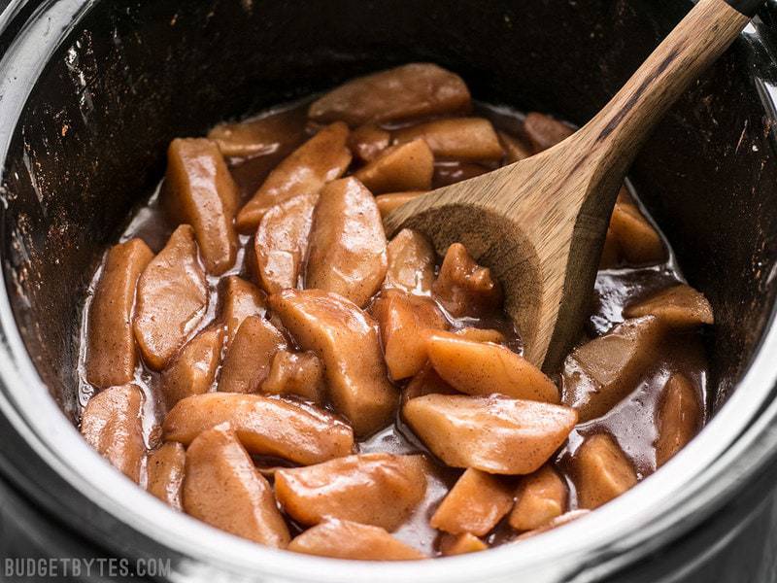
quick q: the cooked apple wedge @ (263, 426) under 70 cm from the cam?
Yes.
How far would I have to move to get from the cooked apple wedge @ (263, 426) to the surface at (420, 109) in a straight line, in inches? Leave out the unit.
7.8
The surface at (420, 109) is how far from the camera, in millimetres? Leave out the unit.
656
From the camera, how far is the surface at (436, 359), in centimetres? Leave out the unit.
52.3
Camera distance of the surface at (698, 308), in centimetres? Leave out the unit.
56.6
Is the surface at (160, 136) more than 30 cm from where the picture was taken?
Yes.
